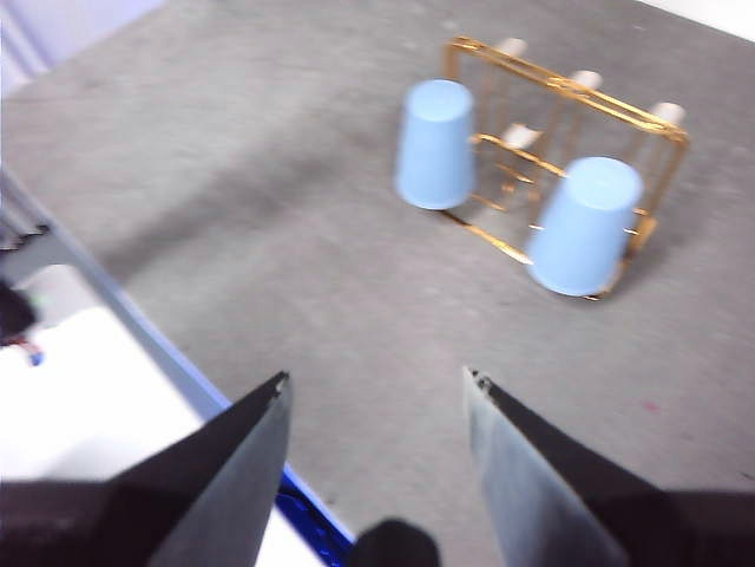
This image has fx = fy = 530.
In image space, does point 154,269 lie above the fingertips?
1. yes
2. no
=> 1
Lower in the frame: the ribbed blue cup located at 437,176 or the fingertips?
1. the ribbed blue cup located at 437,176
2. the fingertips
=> 2
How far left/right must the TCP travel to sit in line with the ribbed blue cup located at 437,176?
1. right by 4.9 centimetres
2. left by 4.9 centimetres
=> 1
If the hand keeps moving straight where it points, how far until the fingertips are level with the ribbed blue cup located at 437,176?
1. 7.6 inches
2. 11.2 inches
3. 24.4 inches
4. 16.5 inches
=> 4
